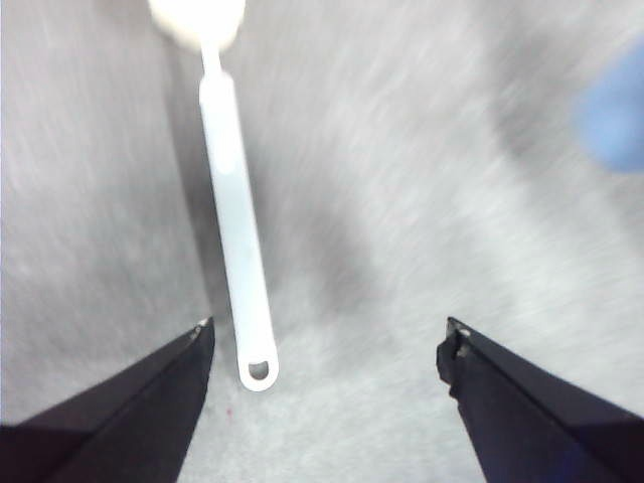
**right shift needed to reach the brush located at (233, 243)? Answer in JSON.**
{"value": false}

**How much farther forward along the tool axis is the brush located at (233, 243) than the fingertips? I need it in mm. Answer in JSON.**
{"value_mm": 110}

